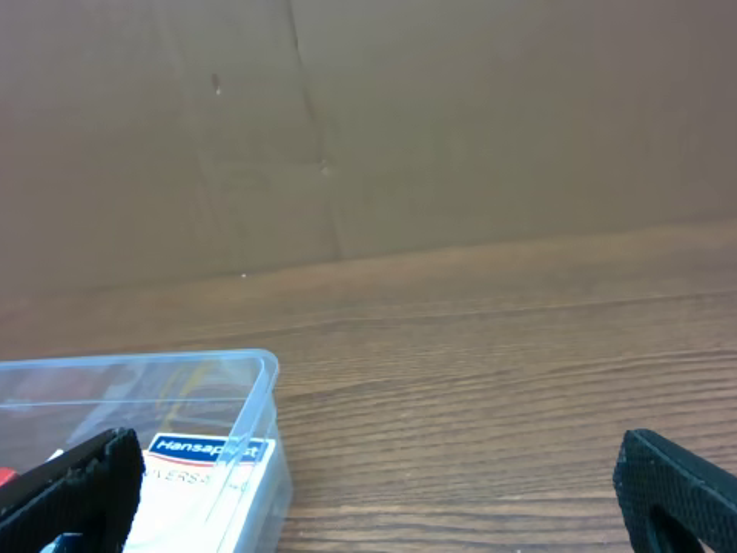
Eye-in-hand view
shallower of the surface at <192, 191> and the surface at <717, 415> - the surface at <717, 415>
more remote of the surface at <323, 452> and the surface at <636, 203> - the surface at <636, 203>
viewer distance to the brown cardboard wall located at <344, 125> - 570 mm
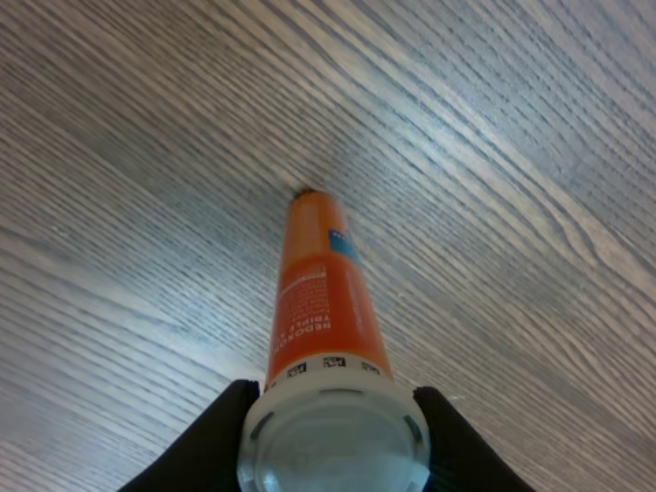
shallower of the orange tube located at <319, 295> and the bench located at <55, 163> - the orange tube
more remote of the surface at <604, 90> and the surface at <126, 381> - the surface at <126, 381>
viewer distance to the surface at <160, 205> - 197 mm
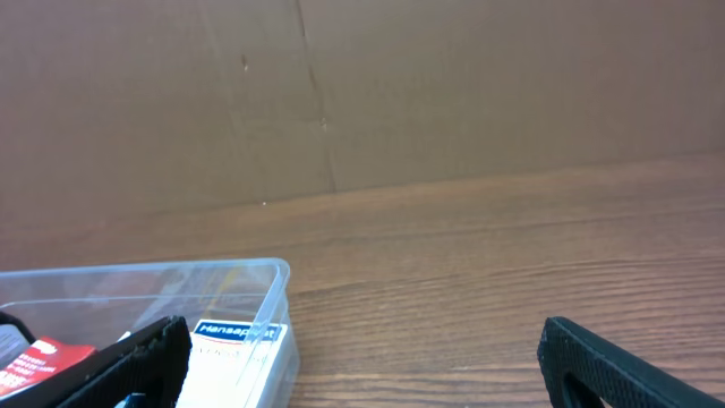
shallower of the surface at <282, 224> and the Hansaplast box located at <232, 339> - the Hansaplast box located at <232, 339>
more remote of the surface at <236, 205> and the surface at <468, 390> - the surface at <236, 205>
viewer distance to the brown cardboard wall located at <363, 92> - 568 mm
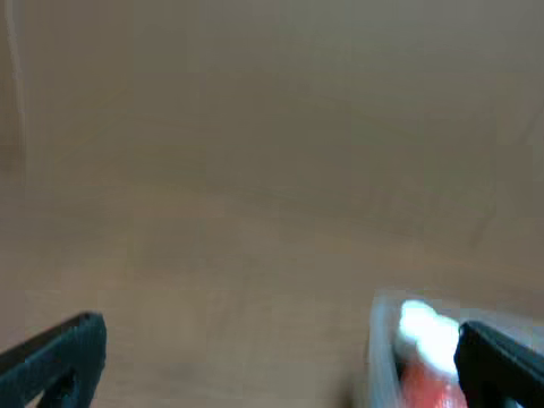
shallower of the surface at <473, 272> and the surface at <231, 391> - the surface at <231, 391>
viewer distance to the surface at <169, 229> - 512 mm
